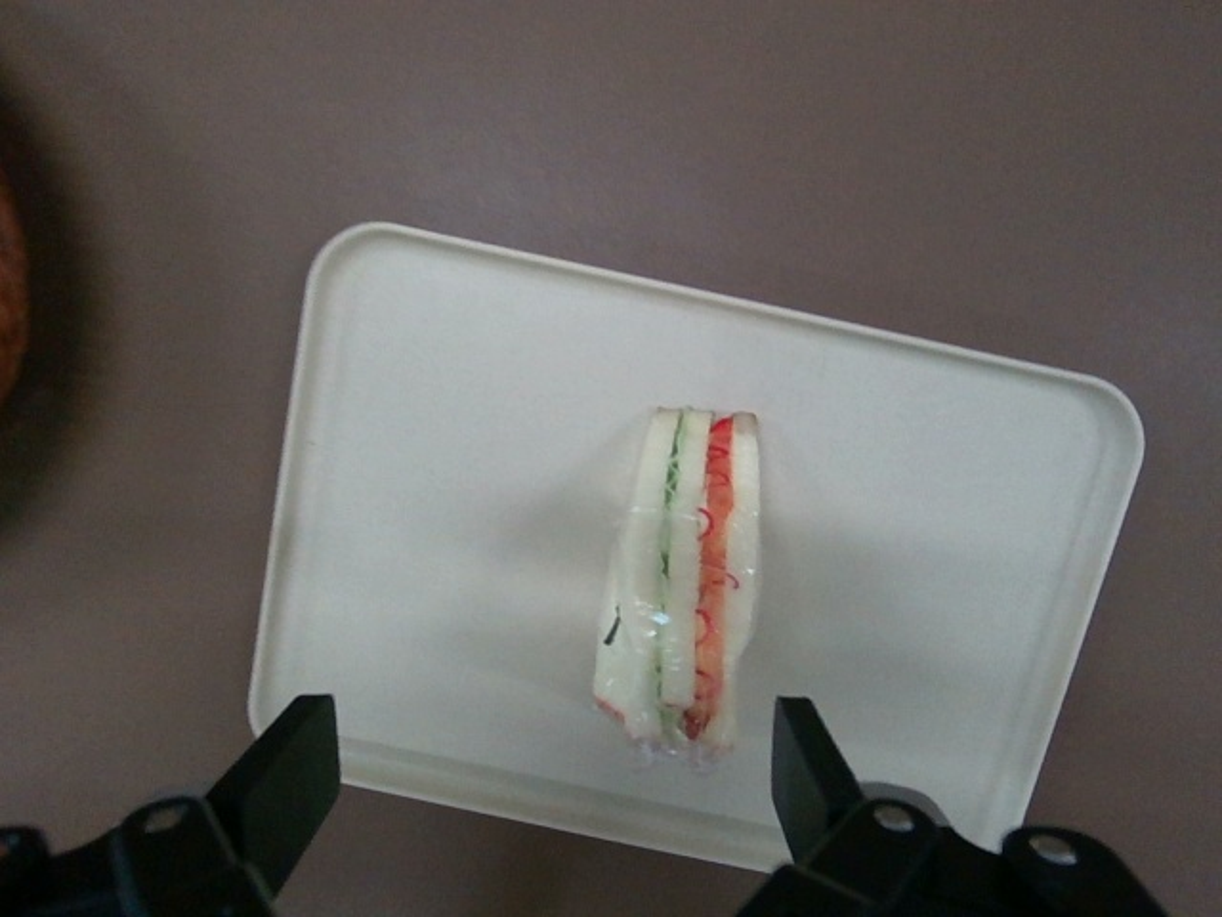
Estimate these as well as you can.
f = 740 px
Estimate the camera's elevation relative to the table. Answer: Approx. 33.8 cm.
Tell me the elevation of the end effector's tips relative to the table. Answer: Approx. 18.5 cm.
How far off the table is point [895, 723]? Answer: Approx. 0.0 cm.
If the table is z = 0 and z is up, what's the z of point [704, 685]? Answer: Approx. 6.5 cm.
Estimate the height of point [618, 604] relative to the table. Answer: Approx. 4.5 cm.
